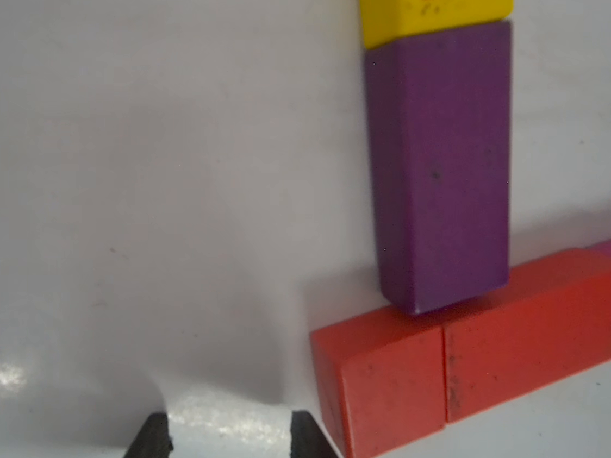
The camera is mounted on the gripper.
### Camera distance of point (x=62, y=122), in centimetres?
The estimated depth of point (x=62, y=122) from the camera is 6.7 cm.

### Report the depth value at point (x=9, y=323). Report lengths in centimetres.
The distance from the camera to point (x=9, y=323) is 7.0 cm.

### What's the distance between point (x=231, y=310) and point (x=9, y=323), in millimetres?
The distance of point (x=231, y=310) from point (x=9, y=323) is about 51 mm.

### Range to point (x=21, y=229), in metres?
The depth of point (x=21, y=229) is 0.068 m.

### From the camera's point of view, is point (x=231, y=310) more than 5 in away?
no

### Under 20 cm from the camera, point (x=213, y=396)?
yes

